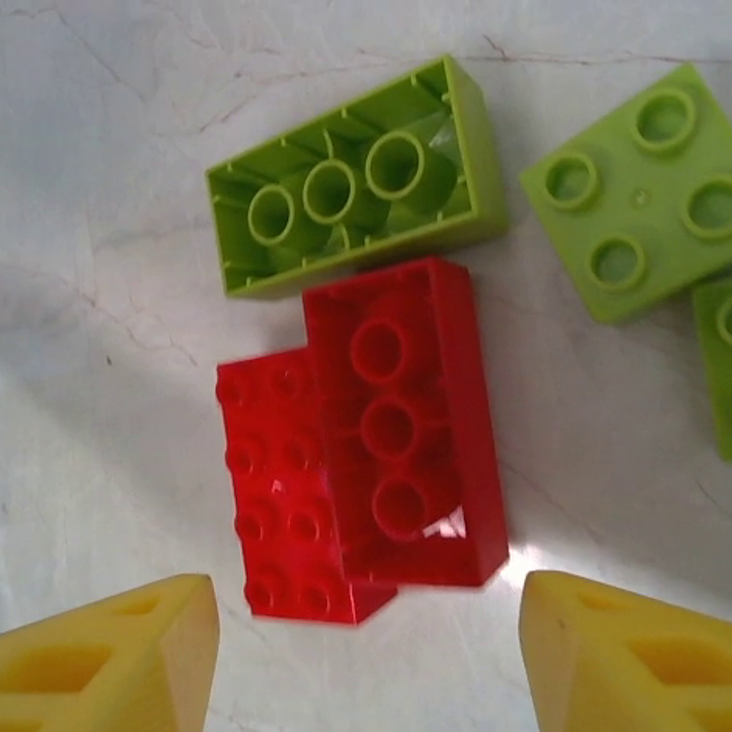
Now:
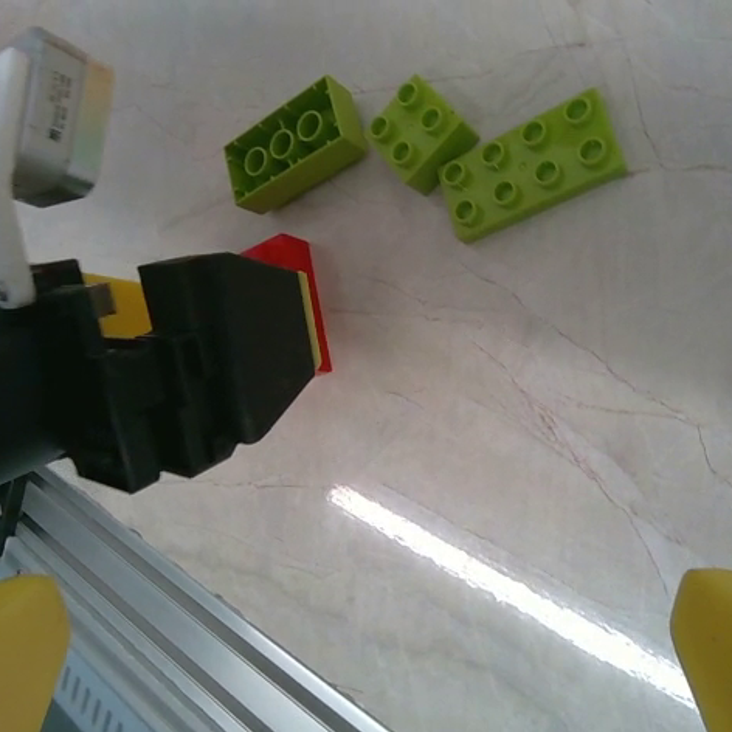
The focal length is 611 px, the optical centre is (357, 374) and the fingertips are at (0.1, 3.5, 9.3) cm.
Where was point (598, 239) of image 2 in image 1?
out of view
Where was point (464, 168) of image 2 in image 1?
out of view
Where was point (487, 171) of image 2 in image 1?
out of view
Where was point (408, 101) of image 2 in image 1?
[664, 141]
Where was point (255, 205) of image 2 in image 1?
[262, 295]
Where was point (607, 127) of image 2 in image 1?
out of view
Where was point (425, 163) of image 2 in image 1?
[671, 290]
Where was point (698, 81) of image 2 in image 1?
out of view
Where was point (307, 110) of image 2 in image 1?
[393, 130]
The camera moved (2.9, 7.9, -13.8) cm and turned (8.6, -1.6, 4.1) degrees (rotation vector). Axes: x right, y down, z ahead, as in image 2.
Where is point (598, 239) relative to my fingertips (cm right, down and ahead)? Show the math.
Match in image 1: out of view, so can't triangulate
Depth by eye: about 21.6 cm
Right of the camera = (x - centre x) * depth / focal length = (598 - 357) * 21.6 / 611 = 8.5 cm
Down from the camera = (y - centre y) * depth / focal length = (239 - 374) * 21.6 / 611 = -4.8 cm
From the fingertips = (right, down, depth) - fingertips = (8.5, -4.8, 21.6) - (0.1, 3.5, 9.3) = (8.4, -8.3, 12.3) cm
Is that point where the fingertips would close? no
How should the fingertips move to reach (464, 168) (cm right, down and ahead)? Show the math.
Match in image 1: out of view, so can't triangulate
Depth by eye: about 23.0 cm
Right of the camera = (x - centre x) * depth / focal length = (464 - 357) * 23.0 / 611 = 4.0 cm
Down from the camera = (y - centre y) * depth / focal length = (168 - 374) * 23.0 / 611 = -7.8 cm
From the fingertips = (right, down, depth) - fingertips = (4.0, -7.8, 23.0) - (0.1, 3.5, 9.3) = (3.9, -11.3, 13.7) cm
Is that point where the fingertips would close? no
